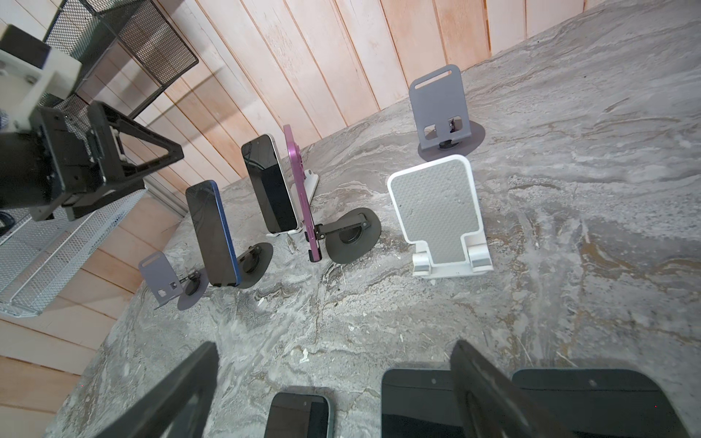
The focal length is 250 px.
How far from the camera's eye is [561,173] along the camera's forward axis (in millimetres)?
239

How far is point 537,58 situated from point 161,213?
98.2 centimetres

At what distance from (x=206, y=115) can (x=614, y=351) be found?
2.365ft

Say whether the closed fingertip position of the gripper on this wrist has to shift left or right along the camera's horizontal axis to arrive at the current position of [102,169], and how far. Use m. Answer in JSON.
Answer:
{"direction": "left", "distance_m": 0.182}

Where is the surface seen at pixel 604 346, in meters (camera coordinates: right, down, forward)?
(0.176, 0.080, 0.158)

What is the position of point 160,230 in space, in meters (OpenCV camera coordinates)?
(-0.550, 0.046, 0.781)

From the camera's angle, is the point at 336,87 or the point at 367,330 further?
the point at 336,87

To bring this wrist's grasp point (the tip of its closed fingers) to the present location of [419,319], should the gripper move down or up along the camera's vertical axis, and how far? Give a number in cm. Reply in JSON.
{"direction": "down", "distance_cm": 4.1}

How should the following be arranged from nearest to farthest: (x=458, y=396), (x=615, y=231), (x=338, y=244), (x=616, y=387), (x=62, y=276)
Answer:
(x=458, y=396), (x=616, y=387), (x=615, y=231), (x=338, y=244), (x=62, y=276)

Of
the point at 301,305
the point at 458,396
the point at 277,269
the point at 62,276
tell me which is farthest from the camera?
the point at 62,276

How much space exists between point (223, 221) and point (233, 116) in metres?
0.339

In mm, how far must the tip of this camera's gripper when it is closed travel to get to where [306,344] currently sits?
201

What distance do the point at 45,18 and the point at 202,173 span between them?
0.390 m

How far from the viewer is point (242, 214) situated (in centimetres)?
56.6

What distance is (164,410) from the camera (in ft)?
0.213

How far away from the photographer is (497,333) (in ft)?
0.627

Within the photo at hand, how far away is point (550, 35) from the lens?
369mm

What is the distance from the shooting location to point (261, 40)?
463mm

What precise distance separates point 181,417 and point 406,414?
171 millimetres

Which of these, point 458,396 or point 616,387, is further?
point 616,387

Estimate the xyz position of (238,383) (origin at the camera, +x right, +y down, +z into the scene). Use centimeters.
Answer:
(-11.3, 18.8, 29.2)

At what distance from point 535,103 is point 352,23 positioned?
1.009 ft

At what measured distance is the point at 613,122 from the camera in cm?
24.2

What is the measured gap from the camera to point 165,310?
1.609 feet

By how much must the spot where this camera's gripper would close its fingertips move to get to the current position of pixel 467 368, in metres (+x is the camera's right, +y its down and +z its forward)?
(0.046, -0.002, -0.012)

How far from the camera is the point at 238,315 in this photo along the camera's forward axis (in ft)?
1.194

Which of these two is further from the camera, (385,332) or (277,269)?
(277,269)
